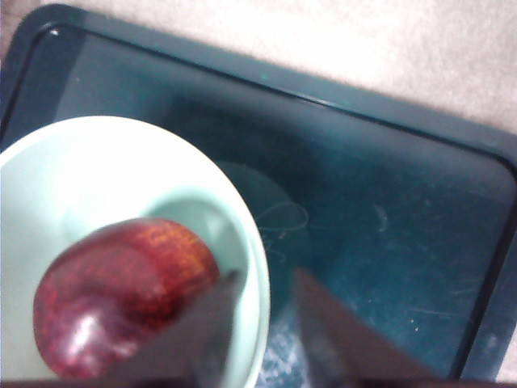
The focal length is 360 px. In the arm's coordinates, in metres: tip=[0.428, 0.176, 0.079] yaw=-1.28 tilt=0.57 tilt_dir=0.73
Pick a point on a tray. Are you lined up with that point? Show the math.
Tray: pixel (388, 219)
Spot straight below the gripper: (267, 280)
Gap right in the image ≈ 0.043 m
Gap up in the image ≈ 0.024 m
Image right, in the arm's axes = (cos(yaw), sin(yaw)) = (cos(-1.28), sin(-1.28)) = (0.287, -0.958)
Image up, in the arm's axes = (-sin(yaw), cos(yaw)) = (0.958, 0.287)
Move = gap right · image right + gap up · image up = 0.043 · (0.287, -0.958) + 0.024 · (0.958, 0.287) = (0.035, -0.034) m
New position = tip + move = (0.428, 0.176) + (0.035, -0.034) = (0.463, 0.142) m
Distance to move = √(0.035² + (-0.034)²) = 0.049 m
Lined up (within 0.02 m)? 0.049 ≥ 0.02, so no
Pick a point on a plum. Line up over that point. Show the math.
Plum: pixel (122, 295)
Spot straight below the gripper: (267, 280)
Gap right in the image ≈ -0.039 m
Gap up in the image ≈ -0.004 m
Image right, in the arm's axes = (cos(yaw), sin(yaw)) = (cos(-1.28), sin(-1.28)) = (0.287, -0.958)
Image up, in the arm's axes = (-sin(yaw), cos(yaw)) = (0.958, 0.287)
Move = gap right · image right + gap up · image up = -0.039 · (0.287, -0.958) + (-0.004) · (0.958, 0.287) = (-0.015, 0.036) m
New position = tip + move = (0.428, 0.176) + (-0.015, 0.036) = (0.413, 0.212) m
Distance to move = √((-0.015)² + 0.036²) = 0.039 m
Lined up to begin with (within 0.02 m)? 0.039 ≥ 0.02, so no
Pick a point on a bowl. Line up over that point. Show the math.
Bowl: pixel (81, 179)
Spot straight below the gripper: (267, 280)
Gap right in the image ≈ -0.077 m
Gap up in the image ≈ 0.037 m
Image right, in the arm's axes = (cos(yaw), sin(yaw)) = (cos(-1.28), sin(-1.28)) = (0.287, -0.958)
Image up, in the arm's axes = (-sin(yaw), cos(yaw)) = (0.958, 0.287)
Move = gap right · image right + gap up · image up = -0.077 · (0.287, -0.958) + 0.037 · (0.958, 0.287) = (0.013, 0.084) m
New position = tip + move = (0.428, 0.176) + (0.013, 0.084) = (0.441, 0.260) m
Distance to move = √(0.013² + 0.084²) = 0.085 m
Lined up to begin with (within 0.02 m)? 0.085 ≥ 0.02, so no
